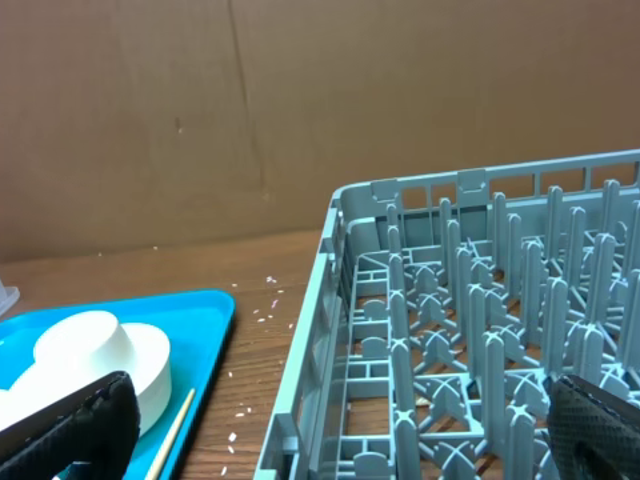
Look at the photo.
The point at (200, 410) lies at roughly 355 mm from the camera.
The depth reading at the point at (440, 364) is 343 mm.
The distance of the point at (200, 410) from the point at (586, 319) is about 325 mm.
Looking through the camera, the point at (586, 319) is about 346 mm away.
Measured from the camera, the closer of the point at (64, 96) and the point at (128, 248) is the point at (64, 96).
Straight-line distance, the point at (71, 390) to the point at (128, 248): 424 mm.
